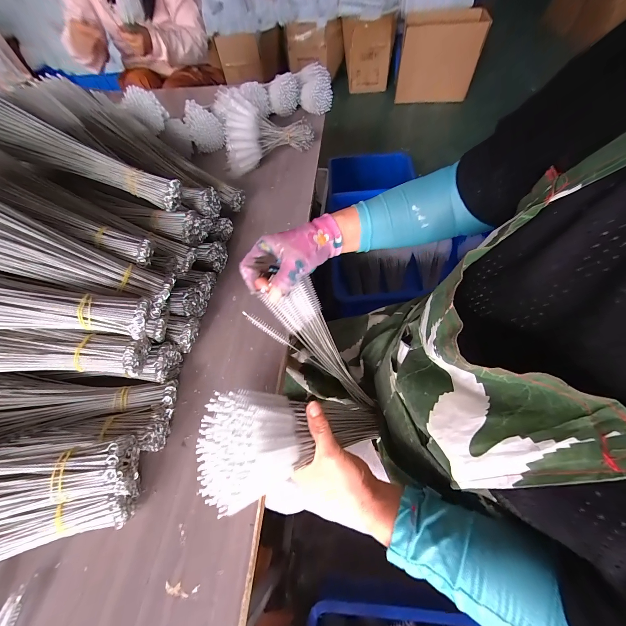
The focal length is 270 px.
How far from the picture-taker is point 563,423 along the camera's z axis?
16.3cm

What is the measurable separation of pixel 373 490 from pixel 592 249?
0.902 ft

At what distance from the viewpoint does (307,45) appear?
1982 mm

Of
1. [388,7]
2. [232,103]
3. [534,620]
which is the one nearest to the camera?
[534,620]

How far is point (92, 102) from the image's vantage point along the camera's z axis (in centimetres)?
47.0

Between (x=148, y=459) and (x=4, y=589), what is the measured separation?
5.86 inches

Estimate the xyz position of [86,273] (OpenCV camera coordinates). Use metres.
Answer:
(-0.245, -0.043, 0.297)

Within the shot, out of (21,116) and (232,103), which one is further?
(232,103)

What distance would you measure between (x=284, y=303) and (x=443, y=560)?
0.29 meters

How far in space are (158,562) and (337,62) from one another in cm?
286.2

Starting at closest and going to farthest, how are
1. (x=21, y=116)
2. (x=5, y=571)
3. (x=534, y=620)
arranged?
(x=534, y=620) < (x=5, y=571) < (x=21, y=116)

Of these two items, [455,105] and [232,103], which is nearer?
[232,103]

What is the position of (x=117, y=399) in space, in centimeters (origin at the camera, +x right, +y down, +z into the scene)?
(-23.6, 10.5, 33.0)

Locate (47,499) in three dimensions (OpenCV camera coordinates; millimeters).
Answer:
(-242, 170, 249)

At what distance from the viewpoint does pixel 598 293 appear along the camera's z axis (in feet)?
0.54

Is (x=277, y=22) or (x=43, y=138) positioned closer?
(x=43, y=138)

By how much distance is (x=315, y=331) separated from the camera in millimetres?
361

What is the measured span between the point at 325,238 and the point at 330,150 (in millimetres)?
1748

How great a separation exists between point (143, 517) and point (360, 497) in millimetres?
234

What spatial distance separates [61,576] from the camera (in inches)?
10.79

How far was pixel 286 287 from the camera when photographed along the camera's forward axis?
322 millimetres

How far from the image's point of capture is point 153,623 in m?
0.25

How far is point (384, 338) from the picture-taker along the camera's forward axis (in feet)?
1.46
